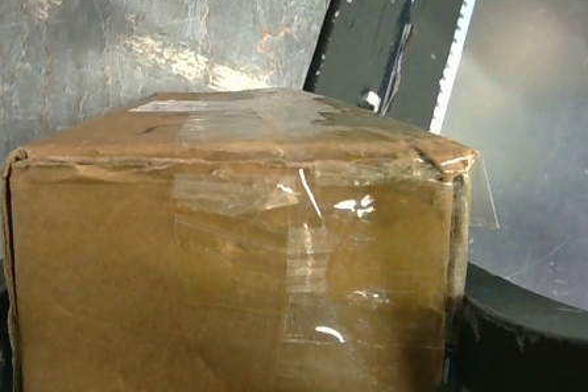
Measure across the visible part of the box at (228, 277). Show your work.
Real span ≈ 7.1 cm
Endpoints: (7, 277), (464, 277)
Span in pixels = 464 − 7 = 457 px
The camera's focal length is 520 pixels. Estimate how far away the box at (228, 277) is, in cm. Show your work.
Depth = focal length × real span / span in pixels = 520 × 7.1 / 457 = 8.1 cm
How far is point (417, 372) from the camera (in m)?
0.082
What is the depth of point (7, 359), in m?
0.084
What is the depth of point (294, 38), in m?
0.347
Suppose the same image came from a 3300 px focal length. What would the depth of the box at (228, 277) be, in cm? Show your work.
Depth = focal length × real span / span in pixels = 3300 × 7.1 / 457 = 51.3 cm
